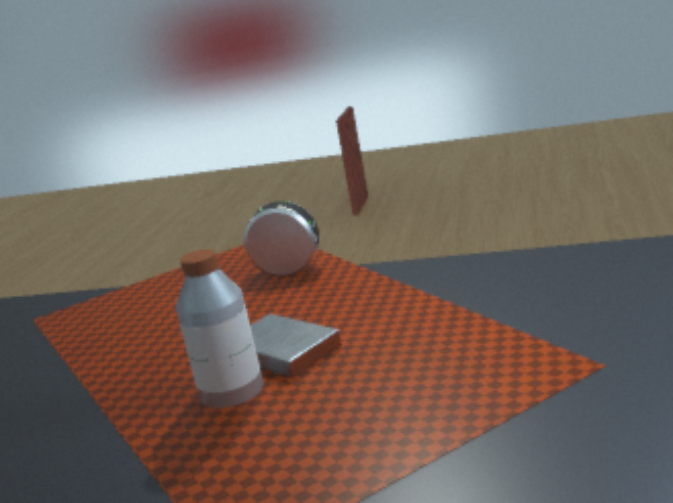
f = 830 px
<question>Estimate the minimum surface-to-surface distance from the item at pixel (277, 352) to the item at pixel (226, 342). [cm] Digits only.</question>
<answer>1.1</answer>
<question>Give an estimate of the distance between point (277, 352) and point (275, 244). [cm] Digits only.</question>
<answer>23.0</answer>
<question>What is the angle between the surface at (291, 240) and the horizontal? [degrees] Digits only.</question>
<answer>90</answer>
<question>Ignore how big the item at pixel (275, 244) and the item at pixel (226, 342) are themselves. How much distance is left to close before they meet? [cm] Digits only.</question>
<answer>22.5</answer>
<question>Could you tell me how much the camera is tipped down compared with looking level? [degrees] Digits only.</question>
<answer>20</answer>
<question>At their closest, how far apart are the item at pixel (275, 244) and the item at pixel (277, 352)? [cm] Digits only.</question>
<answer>13.5</answer>
